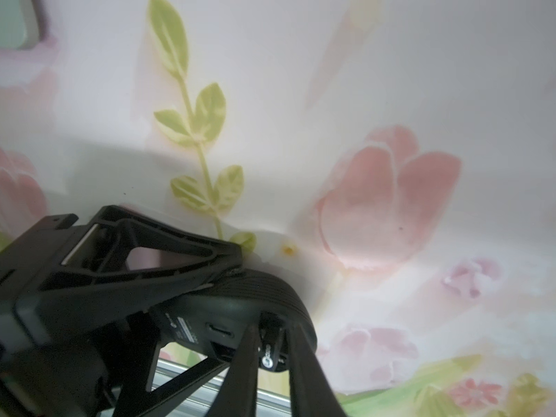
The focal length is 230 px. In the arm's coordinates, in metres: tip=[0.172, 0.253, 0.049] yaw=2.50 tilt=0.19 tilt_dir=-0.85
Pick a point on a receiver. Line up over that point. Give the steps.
Receiver: at (268, 357)
Spot straight below the gripper: (277, 315)
Error right in the picture ≈ -0.002 m
Error up in the picture ≈ -0.014 m
Picture right, in the arm's axes = (cos(yaw), sin(yaw)) = (cos(2.50), sin(2.50)) = (-0.801, 0.598)
Picture up, in the arm's axes = (-sin(yaw), cos(yaw)) = (-0.598, -0.801)
Move = error right * picture right + error up * picture up = -0.002 * (-0.801, 0.598) + (-0.014) * (-0.598, -0.801) = (0.010, 0.010) m
New position = tip + move = (0.172, 0.253) + (0.010, 0.010) = (0.182, 0.263) m
Length of the move = sqrt(0.010^2 + 0.010^2) = 0.014 m
Already lined up (within 0.02 m)? 0.014 < 0.02, so yes
